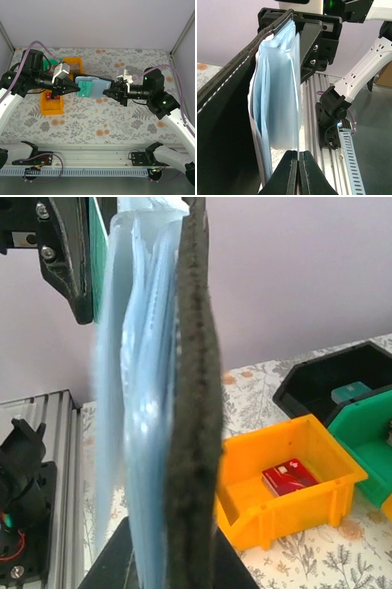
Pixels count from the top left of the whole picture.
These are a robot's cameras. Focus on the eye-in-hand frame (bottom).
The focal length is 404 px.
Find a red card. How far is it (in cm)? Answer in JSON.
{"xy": [288, 478], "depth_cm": 52.6}
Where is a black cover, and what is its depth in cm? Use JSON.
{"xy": [192, 400], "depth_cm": 6.7}
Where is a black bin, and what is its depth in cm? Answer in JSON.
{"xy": [347, 382], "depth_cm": 67.2}
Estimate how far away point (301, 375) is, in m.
0.639
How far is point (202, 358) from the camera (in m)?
0.070
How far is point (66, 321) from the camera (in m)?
0.738
